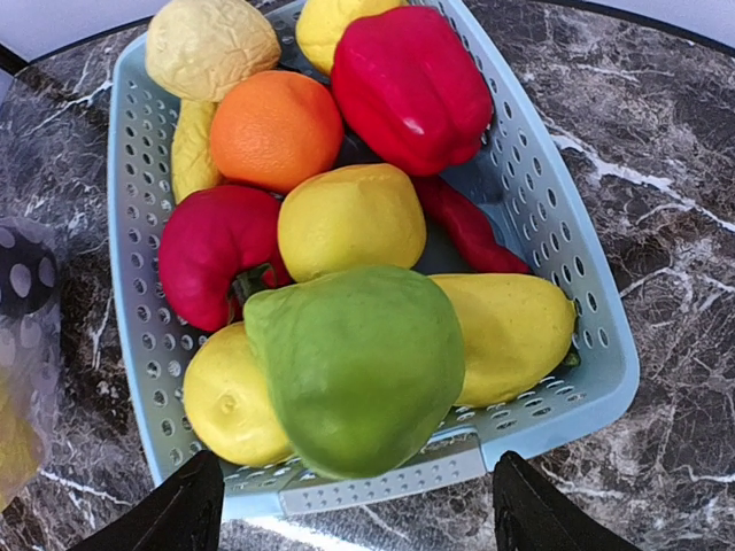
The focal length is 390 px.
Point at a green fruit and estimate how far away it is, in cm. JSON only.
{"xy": [358, 349], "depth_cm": 10.1}
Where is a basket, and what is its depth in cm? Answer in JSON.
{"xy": [519, 180], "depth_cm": 17.4}
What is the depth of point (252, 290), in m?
0.19
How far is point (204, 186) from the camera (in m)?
0.22
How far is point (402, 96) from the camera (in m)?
0.16
